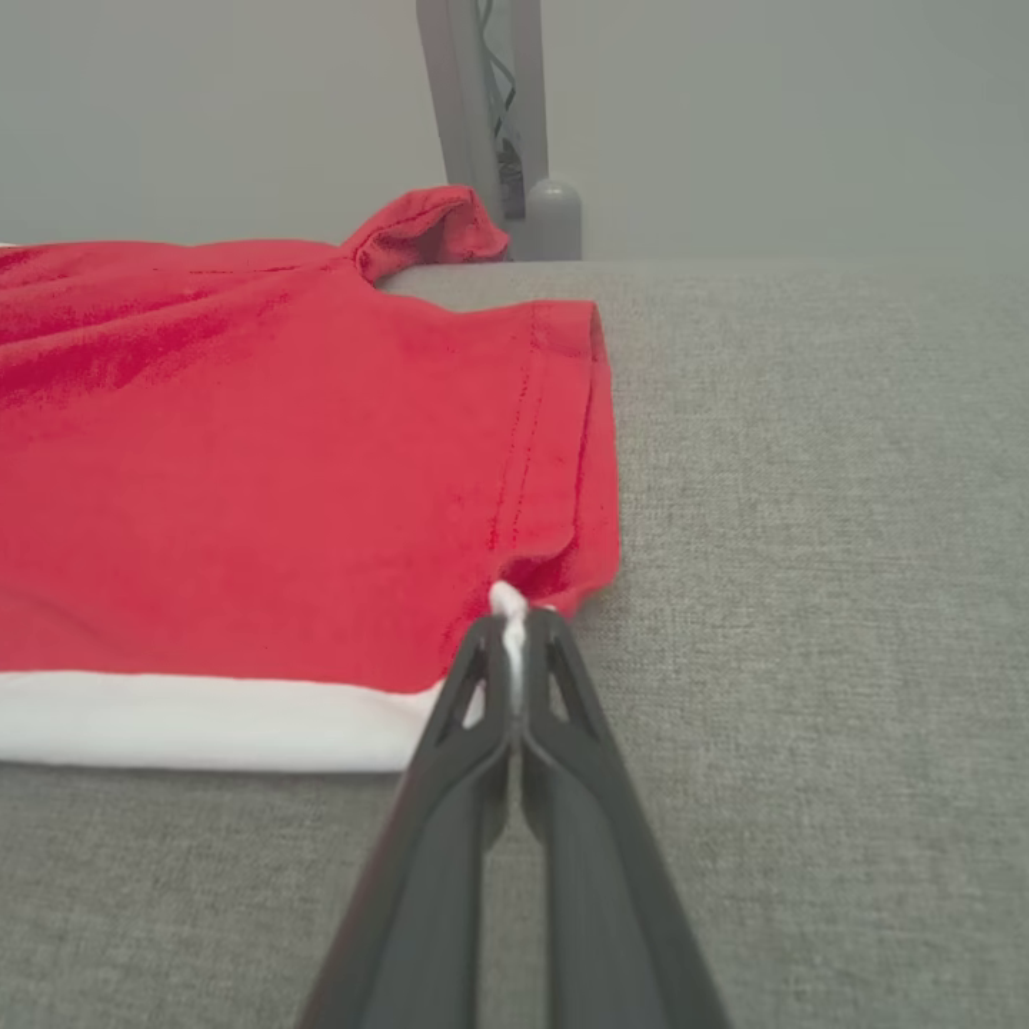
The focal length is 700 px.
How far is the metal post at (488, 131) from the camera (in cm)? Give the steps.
Actual size ≈ 7.0 cm
Edges: (439, 141), (547, 120)
Size in the image = sqrt((547 - 439)^2 + (141 - 120)^2) = 110 px
Depth = focal length * actual size / size in the image = 700 * 7.0 / 110 = 44.5 cm
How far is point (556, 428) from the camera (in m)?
0.172
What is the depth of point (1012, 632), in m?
0.133
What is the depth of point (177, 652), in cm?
14.9
